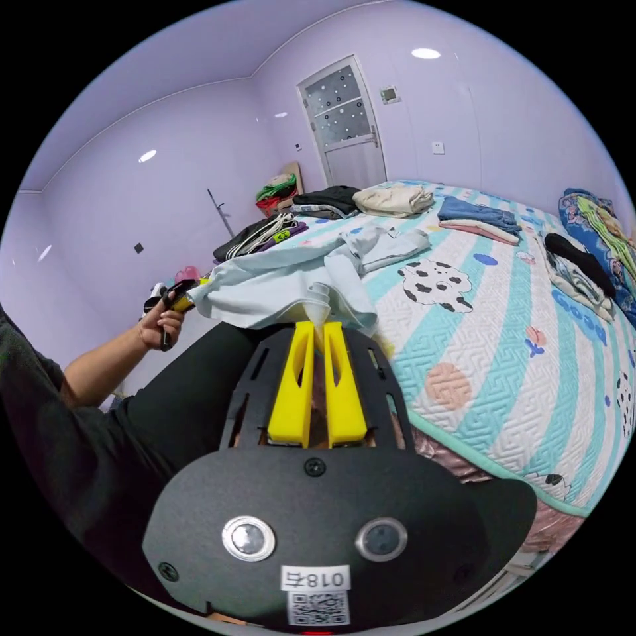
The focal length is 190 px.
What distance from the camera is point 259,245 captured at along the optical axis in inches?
26.70

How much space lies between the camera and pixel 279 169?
2161mm

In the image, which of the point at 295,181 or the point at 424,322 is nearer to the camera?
the point at 424,322

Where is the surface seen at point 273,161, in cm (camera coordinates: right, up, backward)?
(-66.1, 235.7, -205.2)

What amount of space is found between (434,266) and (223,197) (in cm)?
264.1

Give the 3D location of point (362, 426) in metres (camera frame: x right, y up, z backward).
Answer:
(0.016, -0.037, -0.061)

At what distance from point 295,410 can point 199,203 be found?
2750 millimetres

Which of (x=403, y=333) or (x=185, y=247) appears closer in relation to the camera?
(x=403, y=333)

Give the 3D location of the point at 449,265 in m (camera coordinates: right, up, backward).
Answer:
(0.335, 0.152, -0.402)

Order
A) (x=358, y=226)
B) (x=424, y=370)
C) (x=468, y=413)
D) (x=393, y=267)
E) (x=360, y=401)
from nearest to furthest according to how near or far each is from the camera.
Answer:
(x=360, y=401) < (x=468, y=413) < (x=424, y=370) < (x=393, y=267) < (x=358, y=226)

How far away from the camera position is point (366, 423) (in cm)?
6.2

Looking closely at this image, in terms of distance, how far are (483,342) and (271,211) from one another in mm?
2700

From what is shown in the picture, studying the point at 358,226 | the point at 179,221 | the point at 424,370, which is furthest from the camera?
the point at 179,221

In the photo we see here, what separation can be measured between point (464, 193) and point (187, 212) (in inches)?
111.12

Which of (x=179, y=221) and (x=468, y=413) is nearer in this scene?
(x=468, y=413)

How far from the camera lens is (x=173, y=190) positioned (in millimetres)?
1483

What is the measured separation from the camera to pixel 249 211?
222.8 cm

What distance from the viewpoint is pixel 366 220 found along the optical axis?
742 millimetres

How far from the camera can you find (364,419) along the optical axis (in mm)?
64

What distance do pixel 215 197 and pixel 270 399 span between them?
277.4 centimetres

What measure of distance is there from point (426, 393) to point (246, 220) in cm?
281.3

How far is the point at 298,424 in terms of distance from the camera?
62 millimetres

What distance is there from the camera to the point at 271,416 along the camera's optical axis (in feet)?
0.210
